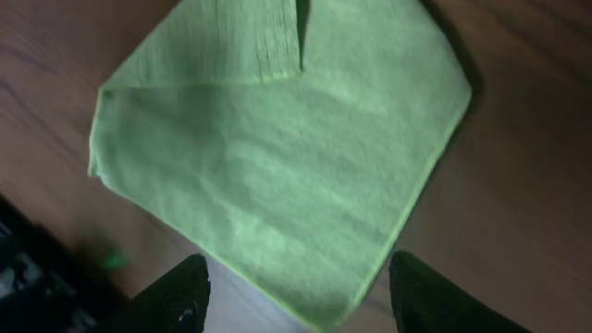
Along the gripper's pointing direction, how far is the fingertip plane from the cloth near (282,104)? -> 16.3 centimeters along the approach axis.
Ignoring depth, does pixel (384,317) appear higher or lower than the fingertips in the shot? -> In the shot, pixel (384,317) appears lower than the fingertips.
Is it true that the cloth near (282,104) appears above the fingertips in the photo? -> Yes.
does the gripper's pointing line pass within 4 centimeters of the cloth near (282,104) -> yes
